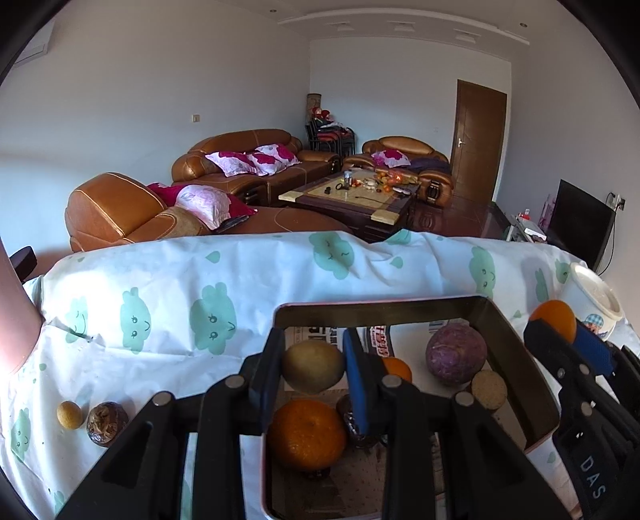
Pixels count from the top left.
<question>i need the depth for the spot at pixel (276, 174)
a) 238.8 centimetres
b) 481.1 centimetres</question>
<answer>a</answer>
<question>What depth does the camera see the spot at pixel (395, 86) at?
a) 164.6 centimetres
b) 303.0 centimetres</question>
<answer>b</answer>
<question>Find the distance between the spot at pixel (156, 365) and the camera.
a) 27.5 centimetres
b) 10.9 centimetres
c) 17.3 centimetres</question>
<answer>c</answer>
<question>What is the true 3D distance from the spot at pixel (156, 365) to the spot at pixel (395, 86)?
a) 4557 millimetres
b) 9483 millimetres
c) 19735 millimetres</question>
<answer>a</answer>
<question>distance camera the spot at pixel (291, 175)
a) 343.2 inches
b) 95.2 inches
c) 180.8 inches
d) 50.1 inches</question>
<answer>b</answer>
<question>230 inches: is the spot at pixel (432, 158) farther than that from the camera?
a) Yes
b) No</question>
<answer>b</answer>
